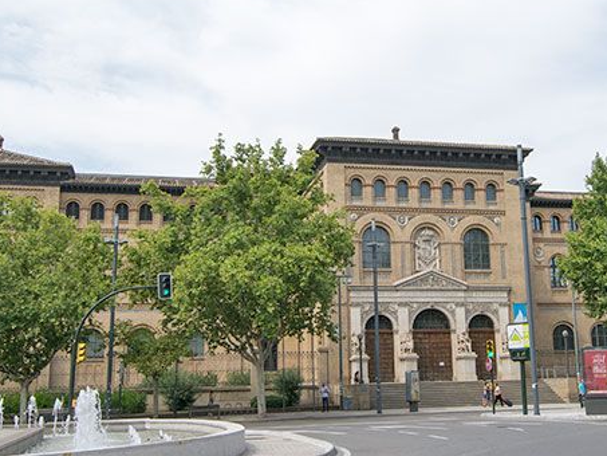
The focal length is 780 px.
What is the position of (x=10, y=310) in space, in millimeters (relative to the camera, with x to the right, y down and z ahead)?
(-12557, 3570, 35096)

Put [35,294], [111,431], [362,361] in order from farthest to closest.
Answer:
[362,361] → [35,294] → [111,431]

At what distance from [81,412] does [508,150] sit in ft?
111

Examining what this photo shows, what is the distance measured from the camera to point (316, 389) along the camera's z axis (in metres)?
43.3

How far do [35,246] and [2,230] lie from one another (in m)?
2.29

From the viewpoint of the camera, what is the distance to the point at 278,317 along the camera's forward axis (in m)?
33.9

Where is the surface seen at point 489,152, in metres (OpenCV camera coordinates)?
(11.67, -4.75, 48.10)

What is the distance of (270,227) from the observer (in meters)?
35.1

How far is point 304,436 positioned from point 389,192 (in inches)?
1046

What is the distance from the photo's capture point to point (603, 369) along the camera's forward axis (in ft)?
90.3

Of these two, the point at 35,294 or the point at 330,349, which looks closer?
the point at 35,294

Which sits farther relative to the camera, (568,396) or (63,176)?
(63,176)

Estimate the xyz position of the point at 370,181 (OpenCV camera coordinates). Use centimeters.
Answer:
(409, -280, 4718)

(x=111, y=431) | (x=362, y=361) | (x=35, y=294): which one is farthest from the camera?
(x=362, y=361)

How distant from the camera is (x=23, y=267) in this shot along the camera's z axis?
37254 millimetres

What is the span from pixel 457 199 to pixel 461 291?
6.00 m

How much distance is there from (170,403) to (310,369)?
33.9ft

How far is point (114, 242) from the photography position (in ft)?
116

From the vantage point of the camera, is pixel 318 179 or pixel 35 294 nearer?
pixel 35 294

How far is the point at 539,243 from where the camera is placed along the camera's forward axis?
52810mm

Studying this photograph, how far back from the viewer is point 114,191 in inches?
2024

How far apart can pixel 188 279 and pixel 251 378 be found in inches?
526

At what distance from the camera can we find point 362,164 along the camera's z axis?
155ft
